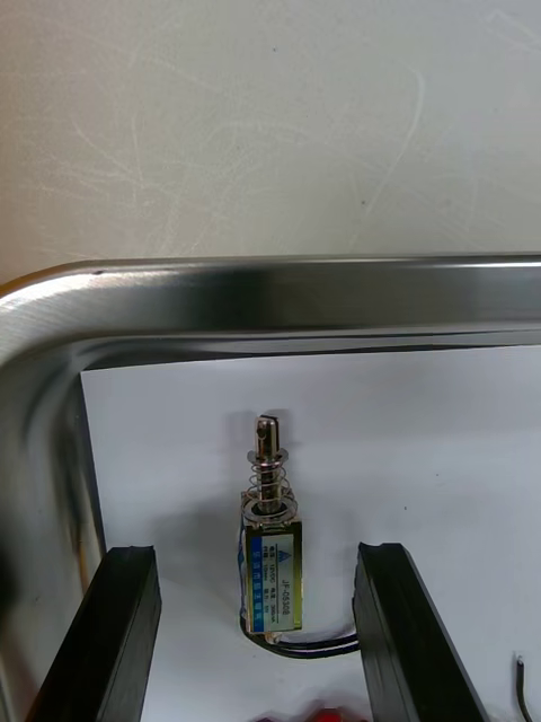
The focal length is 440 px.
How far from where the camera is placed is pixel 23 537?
9.2 centimetres

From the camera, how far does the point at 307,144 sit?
0.10 metres

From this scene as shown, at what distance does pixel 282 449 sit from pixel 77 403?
5.0 cm

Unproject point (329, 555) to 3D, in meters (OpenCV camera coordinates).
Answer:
(0.019, 0.057, 0.123)

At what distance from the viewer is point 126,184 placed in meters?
0.10

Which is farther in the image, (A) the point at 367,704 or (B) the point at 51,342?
(A) the point at 367,704

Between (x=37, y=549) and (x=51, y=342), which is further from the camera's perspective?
(x=37, y=549)

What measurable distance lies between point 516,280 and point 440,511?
74mm

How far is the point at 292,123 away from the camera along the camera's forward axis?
0.10 metres

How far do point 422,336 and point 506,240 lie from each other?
0.03m

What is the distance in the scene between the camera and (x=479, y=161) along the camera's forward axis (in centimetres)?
10.3

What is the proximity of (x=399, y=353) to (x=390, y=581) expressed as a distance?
52 mm

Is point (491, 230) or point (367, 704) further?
point (367, 704)

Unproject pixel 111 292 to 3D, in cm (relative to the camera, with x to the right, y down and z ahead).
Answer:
(-2.4, -0.9, 7.1)

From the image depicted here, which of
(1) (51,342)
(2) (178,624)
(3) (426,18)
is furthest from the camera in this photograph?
(2) (178,624)

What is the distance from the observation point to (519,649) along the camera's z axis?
0.14m

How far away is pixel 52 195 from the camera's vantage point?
0.09m

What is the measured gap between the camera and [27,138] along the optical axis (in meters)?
0.09

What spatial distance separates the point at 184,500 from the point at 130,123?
0.291 ft

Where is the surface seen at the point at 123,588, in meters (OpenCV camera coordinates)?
(-0.027, 0.048, 0.088)

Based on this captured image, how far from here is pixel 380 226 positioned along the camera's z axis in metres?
0.10

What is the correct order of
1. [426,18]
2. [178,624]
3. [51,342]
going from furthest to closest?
[178,624] > [426,18] > [51,342]
